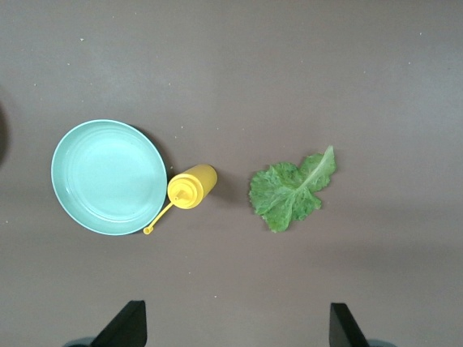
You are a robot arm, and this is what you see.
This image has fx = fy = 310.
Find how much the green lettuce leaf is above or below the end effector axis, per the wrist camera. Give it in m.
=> Up: 0.015 metres.
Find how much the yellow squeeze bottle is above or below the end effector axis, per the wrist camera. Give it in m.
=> Up: 0.042 metres.
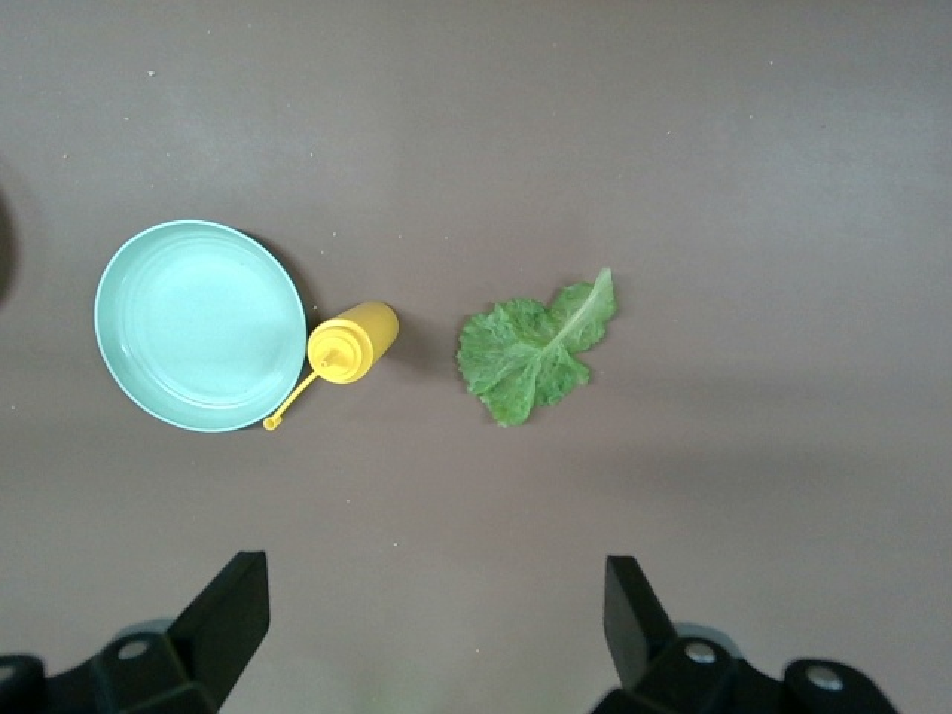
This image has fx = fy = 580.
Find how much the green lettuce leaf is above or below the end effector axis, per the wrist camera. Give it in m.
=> Up: 0.012 metres.
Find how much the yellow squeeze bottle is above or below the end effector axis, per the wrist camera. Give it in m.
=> Up: 0.044 metres.
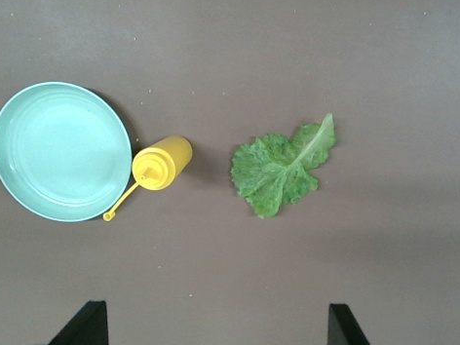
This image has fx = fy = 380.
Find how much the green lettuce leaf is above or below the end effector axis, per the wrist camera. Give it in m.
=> Up: 0.016 metres.
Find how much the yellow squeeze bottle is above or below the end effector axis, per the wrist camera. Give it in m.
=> Up: 0.044 metres.
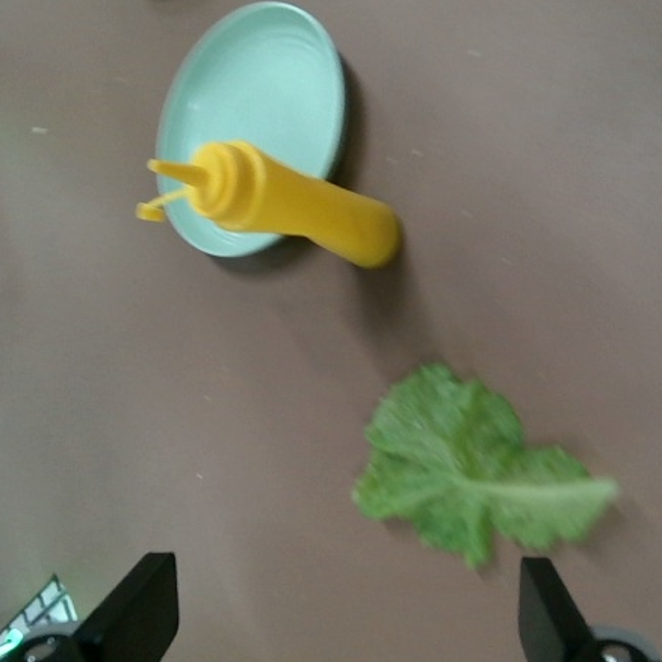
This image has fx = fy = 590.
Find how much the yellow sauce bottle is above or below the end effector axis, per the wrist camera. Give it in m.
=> Up: 0.128 metres.
